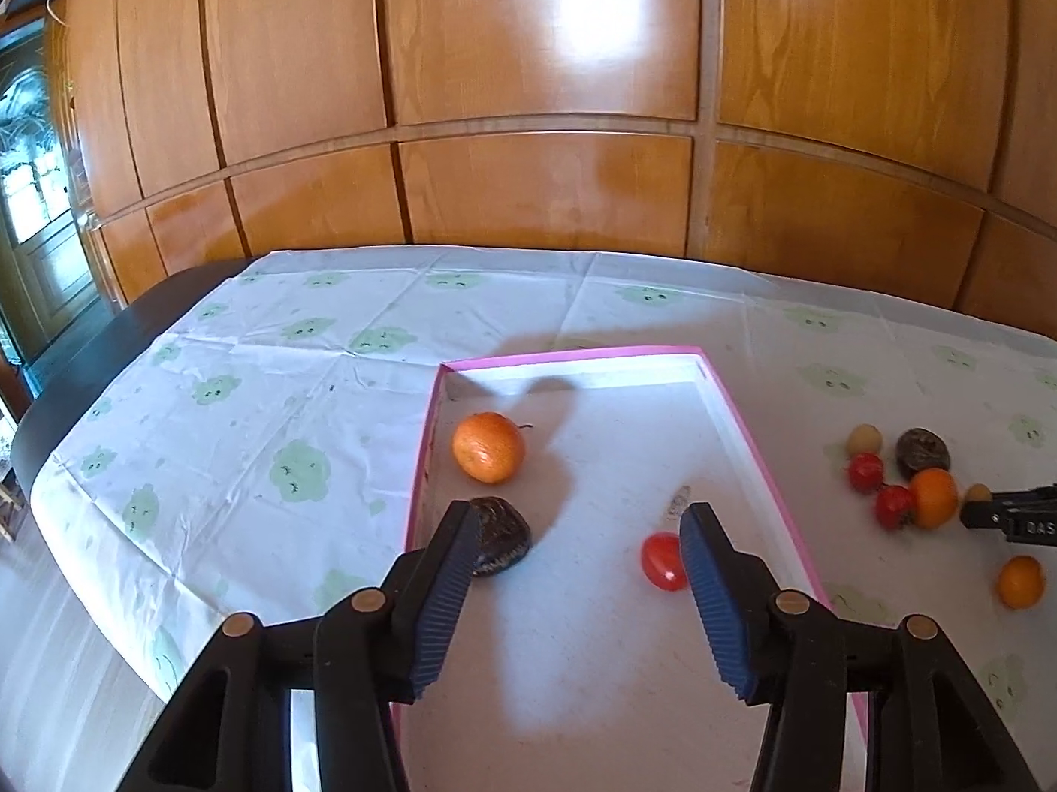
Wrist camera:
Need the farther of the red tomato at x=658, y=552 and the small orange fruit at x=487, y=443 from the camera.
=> the small orange fruit
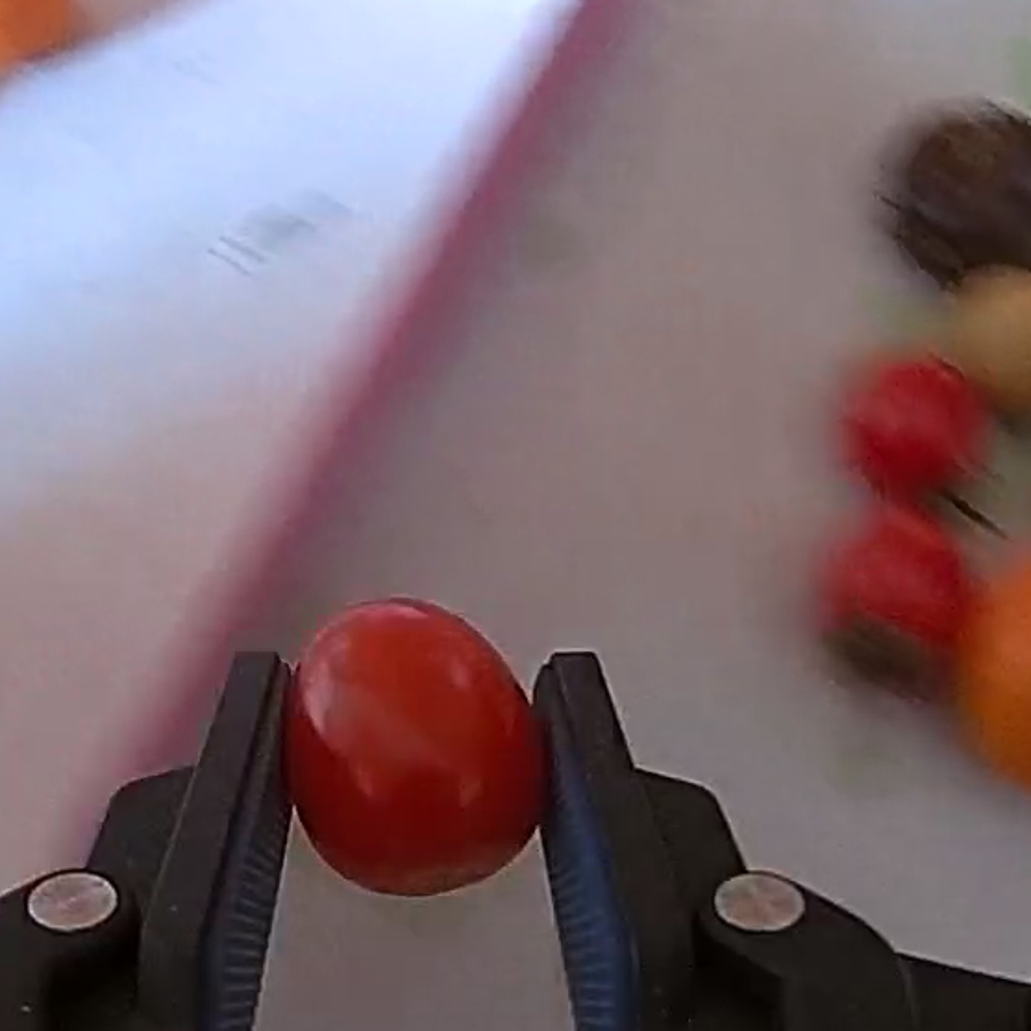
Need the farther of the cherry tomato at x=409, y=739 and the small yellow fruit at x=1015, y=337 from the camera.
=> the small yellow fruit
